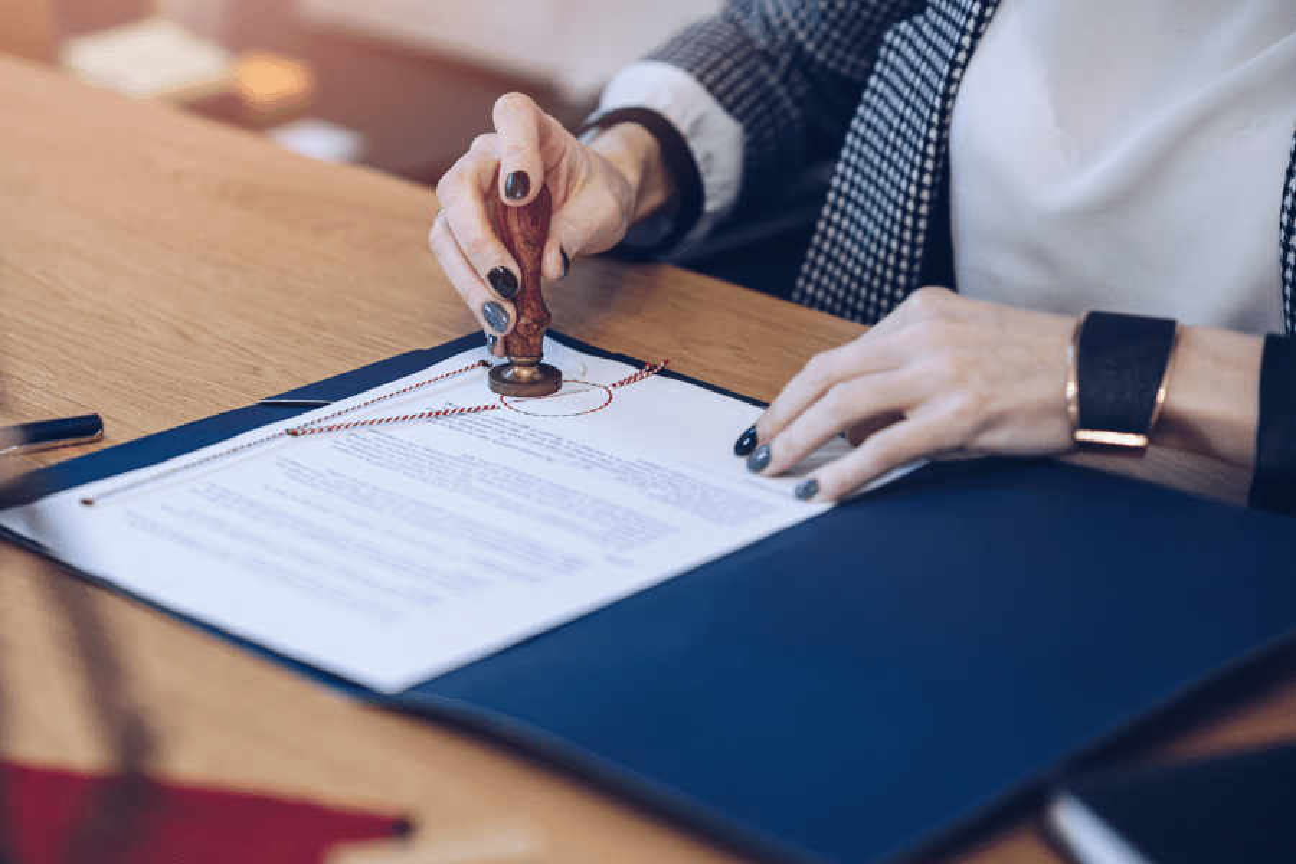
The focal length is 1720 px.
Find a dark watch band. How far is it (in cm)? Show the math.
Position in the image: (671, 160)
Edges: (631, 108), (696, 223)
Apparent size = √((696 - 631)² + (223 - 108)²) = 132 px
True size ≈ 6.4 cm
Distance from the camera = focal length · true size / apparent size = 1720 · 6.4 / 132 = 83.4 cm
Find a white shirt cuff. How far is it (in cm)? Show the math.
Position in the image: (696, 131)
Edges: (645, 61), (727, 215)
Apparent size = √((727 - 645)² + (215 - 61)²) = 174 px
True size ≈ 8.6 cm
Distance from the camera = focal length · true size / apparent size = 1720 · 8.6 / 174 = 85.0 cm
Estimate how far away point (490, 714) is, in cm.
46.9
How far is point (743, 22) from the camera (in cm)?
89.4
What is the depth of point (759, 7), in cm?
89.5
